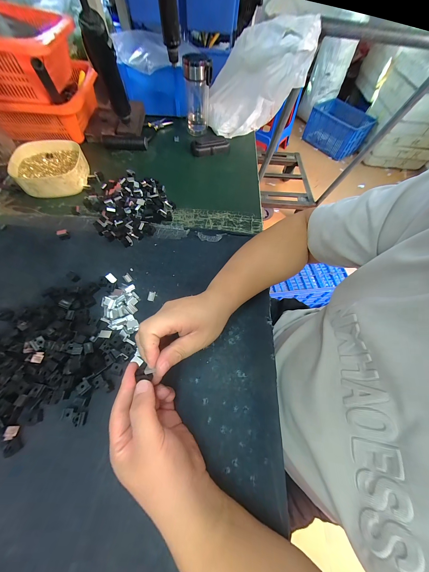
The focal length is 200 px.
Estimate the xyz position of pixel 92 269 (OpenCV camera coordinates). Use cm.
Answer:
(-22.7, -3.1, 37.0)

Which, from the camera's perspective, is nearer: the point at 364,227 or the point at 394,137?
the point at 364,227

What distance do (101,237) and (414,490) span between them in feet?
1.753

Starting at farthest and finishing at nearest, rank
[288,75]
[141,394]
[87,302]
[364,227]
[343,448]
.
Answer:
[288,75] → [87,302] → [364,227] → [343,448] → [141,394]

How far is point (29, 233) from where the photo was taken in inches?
15.67

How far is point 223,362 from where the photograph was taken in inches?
12.03

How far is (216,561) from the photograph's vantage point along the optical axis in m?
0.164

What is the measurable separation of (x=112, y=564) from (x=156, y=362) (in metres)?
0.215

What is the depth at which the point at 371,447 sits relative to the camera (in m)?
0.213

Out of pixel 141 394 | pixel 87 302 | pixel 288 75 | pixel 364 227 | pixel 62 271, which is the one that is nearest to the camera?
pixel 141 394

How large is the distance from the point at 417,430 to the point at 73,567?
0.367 meters

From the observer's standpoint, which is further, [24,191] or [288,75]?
[288,75]

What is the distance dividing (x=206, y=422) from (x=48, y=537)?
19.5 centimetres

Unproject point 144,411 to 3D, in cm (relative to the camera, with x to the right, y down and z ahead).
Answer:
(-6.8, 12.3, 19.5)

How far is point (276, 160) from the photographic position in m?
1.509

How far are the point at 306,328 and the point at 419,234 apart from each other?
0.655ft

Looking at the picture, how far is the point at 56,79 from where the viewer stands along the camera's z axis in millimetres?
493

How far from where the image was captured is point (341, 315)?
273 mm

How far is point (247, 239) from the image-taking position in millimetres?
428

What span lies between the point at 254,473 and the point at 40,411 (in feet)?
0.945

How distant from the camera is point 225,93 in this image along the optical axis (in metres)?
0.559

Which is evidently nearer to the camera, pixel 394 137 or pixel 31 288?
pixel 31 288

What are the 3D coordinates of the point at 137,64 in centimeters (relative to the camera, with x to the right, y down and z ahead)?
(-20.5, -59.0, 53.0)
